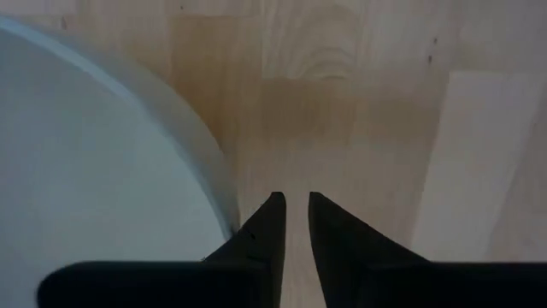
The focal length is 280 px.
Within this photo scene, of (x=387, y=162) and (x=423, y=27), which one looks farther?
(x=387, y=162)

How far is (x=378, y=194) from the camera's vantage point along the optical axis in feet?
0.506

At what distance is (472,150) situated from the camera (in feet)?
0.461

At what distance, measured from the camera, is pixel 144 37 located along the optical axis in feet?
0.437

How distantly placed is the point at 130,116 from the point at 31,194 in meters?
0.077

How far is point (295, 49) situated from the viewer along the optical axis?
0.130 metres

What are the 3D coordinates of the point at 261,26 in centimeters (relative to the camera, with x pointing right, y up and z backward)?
(-0.6, 6.0, -12.7)

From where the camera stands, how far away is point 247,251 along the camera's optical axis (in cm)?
6.1

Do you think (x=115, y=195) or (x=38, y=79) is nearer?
(x=38, y=79)

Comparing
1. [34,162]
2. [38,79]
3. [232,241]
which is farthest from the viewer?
[34,162]

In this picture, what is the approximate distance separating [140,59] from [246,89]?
55mm

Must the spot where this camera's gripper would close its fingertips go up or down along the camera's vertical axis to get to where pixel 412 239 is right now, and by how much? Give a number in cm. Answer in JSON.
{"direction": "down", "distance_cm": 3.0}

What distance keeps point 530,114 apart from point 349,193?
0.094m

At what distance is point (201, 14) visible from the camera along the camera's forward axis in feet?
0.418

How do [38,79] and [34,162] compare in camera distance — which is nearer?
[38,79]

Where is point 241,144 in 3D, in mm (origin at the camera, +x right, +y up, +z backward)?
(-18, 7, -150)

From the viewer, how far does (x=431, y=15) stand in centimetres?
12.0

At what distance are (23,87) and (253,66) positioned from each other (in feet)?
0.327

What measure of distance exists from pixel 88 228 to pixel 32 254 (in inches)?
1.18

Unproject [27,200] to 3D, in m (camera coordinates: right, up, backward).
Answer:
(-0.135, -0.024, -0.149)

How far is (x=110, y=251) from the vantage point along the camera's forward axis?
0.163 metres

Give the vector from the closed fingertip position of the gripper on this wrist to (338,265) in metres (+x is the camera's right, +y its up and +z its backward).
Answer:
(0.007, -0.010, 0.036)

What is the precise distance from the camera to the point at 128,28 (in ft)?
0.434

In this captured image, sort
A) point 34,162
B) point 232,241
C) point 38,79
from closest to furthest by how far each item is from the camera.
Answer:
point 232,241 → point 38,79 → point 34,162

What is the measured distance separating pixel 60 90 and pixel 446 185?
195mm

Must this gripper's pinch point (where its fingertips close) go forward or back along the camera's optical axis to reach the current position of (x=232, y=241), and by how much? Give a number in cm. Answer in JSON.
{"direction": "back", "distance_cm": 4.3}

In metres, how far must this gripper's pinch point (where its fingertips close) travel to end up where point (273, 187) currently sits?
0.050
